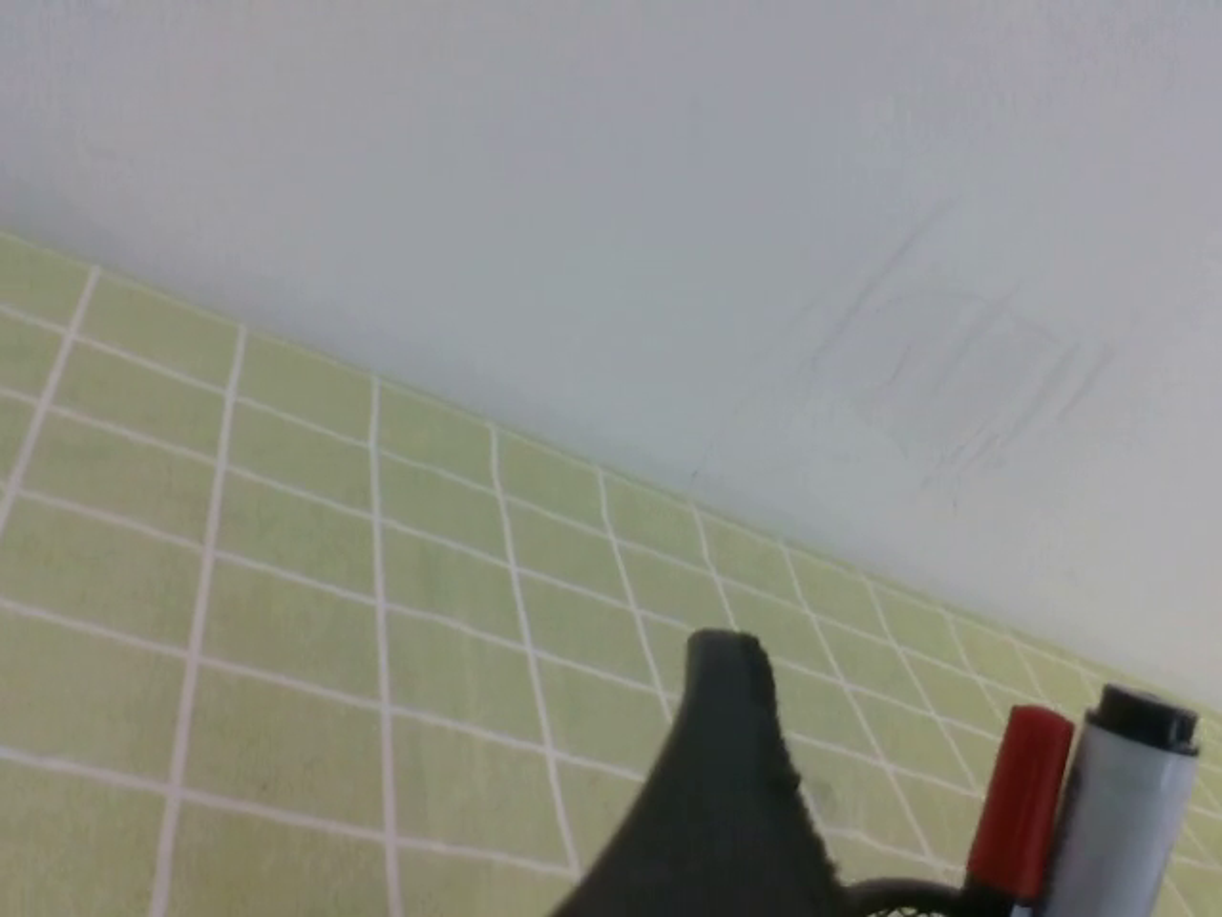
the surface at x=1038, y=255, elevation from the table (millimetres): 154
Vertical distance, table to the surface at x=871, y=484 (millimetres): 37
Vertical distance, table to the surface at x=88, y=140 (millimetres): 37
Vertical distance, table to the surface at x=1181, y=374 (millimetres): 141
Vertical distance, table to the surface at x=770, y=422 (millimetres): 45
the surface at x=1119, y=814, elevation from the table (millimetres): 127
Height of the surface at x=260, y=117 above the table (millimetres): 68
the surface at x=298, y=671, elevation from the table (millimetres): 0
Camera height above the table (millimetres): 193
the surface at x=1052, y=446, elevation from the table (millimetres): 88
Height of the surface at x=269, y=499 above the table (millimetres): 0
